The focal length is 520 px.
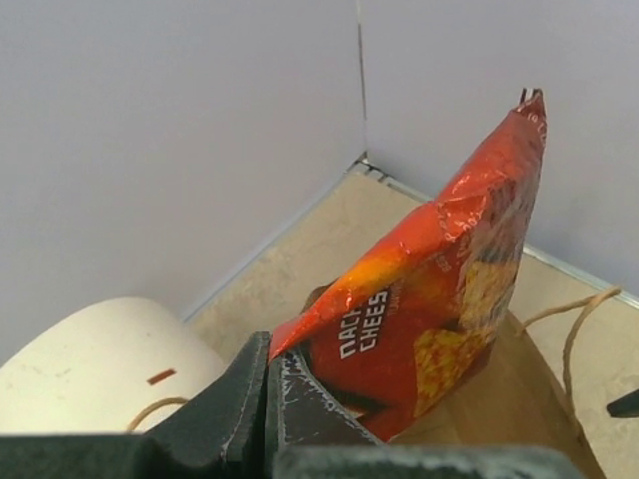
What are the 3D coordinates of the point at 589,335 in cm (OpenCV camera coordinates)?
(32.6, 11.7, 63.1)

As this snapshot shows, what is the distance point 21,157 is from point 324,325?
0.43 metres

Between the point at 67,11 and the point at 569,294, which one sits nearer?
the point at 67,11

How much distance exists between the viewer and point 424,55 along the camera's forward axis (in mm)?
692

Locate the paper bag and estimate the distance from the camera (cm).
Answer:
(527, 394), 32.5 cm

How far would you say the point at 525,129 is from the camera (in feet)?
0.56

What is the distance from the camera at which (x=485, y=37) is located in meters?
0.62

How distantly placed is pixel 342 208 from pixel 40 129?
460 mm

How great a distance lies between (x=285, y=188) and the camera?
773mm

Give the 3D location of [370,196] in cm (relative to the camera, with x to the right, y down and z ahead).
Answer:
(8.0, -6.8, 82.3)

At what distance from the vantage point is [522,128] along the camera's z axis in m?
0.17

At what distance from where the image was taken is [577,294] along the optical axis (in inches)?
26.40

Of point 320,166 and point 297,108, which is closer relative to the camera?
point 297,108

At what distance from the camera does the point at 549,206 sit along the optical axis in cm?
70.8

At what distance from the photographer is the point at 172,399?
1.225ft

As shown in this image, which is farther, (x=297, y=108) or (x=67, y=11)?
(x=297, y=108)

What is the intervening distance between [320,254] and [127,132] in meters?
0.33

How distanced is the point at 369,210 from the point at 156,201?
338mm
